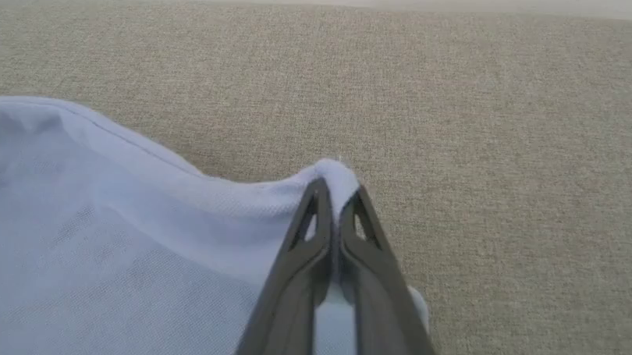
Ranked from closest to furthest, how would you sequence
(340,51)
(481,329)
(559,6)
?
(481,329)
(340,51)
(559,6)

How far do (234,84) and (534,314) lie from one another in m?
0.214

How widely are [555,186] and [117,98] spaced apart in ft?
0.899

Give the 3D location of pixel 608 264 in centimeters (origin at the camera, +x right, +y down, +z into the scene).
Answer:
(14.2, 4.3, 18.3)

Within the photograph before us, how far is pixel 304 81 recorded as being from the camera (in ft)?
0.838

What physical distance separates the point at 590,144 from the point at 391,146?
120 millimetres

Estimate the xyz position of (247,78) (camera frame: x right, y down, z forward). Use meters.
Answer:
(-0.047, -0.067, 0.260)

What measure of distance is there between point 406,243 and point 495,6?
13.83 inches

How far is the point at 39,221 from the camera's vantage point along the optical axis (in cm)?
19.8

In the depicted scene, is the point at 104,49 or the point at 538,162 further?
the point at 104,49

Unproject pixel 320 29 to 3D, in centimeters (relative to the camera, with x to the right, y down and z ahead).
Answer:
(0.3, -11.4, 28.8)

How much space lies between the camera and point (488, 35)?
28.0cm

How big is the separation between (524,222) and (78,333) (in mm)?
214

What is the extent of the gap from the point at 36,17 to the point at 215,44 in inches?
6.58

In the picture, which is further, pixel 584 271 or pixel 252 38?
pixel 252 38

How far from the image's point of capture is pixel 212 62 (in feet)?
0.890

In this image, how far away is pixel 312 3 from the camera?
0.437 m

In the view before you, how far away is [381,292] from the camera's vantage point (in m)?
0.070

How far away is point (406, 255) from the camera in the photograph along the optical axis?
189mm

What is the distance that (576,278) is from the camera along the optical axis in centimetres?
18.0

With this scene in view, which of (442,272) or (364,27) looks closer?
(442,272)

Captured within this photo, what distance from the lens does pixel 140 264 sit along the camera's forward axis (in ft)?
0.608

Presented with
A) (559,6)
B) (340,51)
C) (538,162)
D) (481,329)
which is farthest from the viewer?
(559,6)
